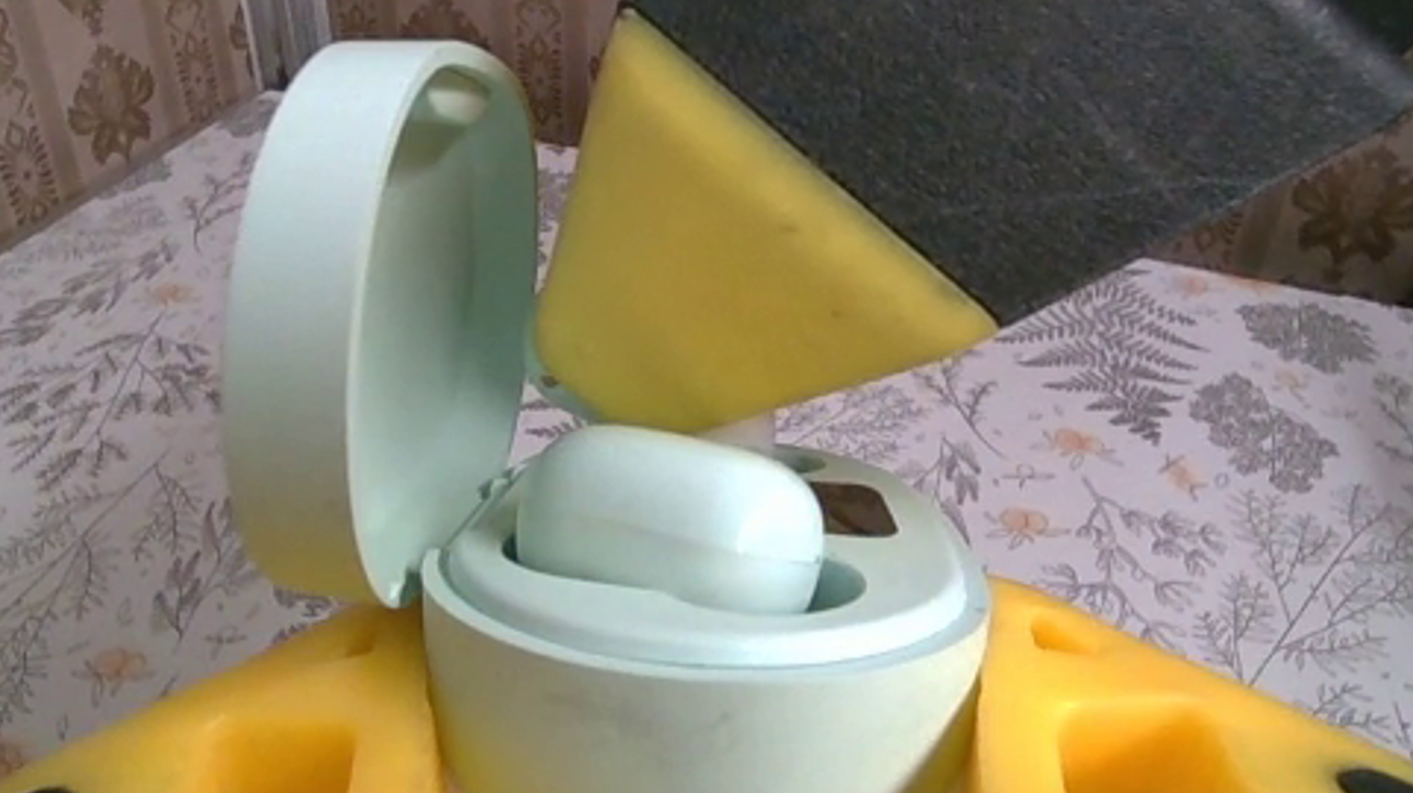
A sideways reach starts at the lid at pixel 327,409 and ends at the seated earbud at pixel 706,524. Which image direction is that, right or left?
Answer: right
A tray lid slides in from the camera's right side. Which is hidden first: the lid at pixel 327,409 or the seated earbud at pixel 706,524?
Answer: the seated earbud
